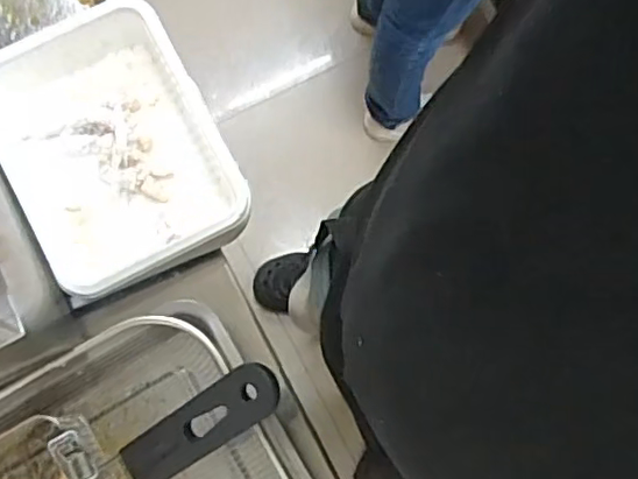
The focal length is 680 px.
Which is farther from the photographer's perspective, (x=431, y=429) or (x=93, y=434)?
(x=93, y=434)

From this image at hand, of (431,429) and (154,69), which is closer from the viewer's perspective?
(431,429)

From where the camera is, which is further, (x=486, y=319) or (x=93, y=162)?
(x=93, y=162)

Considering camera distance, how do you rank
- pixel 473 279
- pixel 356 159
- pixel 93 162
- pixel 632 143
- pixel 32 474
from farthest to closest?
pixel 356 159 > pixel 93 162 > pixel 32 474 > pixel 473 279 > pixel 632 143

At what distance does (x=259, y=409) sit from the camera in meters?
0.429

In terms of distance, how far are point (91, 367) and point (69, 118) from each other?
24.8 cm

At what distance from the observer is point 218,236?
0.640 meters

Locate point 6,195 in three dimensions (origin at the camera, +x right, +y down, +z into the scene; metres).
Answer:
(-0.299, -0.042, 0.643)

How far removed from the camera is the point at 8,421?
599mm

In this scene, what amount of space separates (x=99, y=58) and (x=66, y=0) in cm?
10.8

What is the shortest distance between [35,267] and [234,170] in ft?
0.680

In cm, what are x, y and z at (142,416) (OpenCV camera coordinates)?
(-17.1, 17.1, 64.7)

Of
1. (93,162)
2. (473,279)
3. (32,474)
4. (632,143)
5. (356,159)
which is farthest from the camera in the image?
(356,159)

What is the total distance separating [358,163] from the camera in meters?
1.583

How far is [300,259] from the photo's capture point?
1.389 meters

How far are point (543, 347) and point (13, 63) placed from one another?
22.06 inches

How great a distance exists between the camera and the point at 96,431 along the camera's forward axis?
24.84 inches

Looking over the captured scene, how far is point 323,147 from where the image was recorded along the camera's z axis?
156.6 cm

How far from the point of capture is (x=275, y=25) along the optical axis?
1.631 meters

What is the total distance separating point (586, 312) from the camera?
32.3cm

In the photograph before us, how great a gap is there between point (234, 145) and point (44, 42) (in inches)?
34.54

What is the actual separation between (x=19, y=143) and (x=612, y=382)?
1.871ft

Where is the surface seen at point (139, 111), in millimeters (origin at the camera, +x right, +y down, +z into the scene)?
(-184, -130, 696)
